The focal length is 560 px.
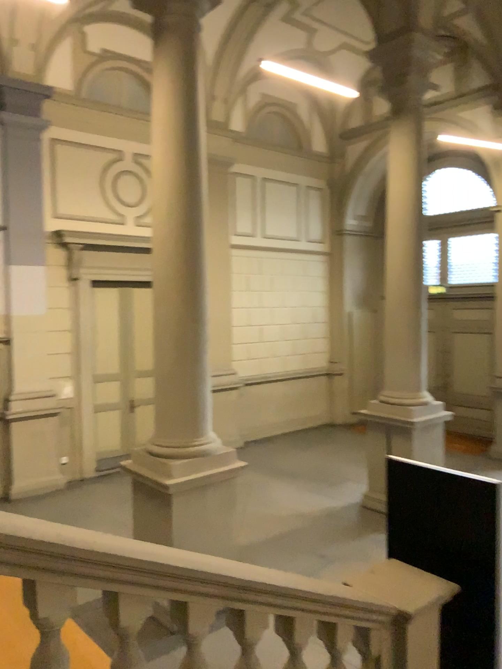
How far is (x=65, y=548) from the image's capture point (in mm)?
1697

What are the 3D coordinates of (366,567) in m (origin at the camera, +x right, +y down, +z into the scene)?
(0.67, 1.37, 3.27)

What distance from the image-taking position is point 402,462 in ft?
11.4

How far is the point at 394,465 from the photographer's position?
353 centimetres

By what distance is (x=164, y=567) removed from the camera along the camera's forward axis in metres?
1.91

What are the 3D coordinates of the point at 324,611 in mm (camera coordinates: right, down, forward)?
(317, 1225, 2455)

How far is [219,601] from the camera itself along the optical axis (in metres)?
2.12

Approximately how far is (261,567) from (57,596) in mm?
939

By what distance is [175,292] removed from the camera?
4.97 meters

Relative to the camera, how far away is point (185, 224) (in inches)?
196

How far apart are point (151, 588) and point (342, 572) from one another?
64.5 inches

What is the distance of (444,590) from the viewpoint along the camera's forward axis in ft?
9.82

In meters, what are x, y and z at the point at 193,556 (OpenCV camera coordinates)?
(-0.21, 0.82, 2.05)

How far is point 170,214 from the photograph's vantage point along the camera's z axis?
4988mm
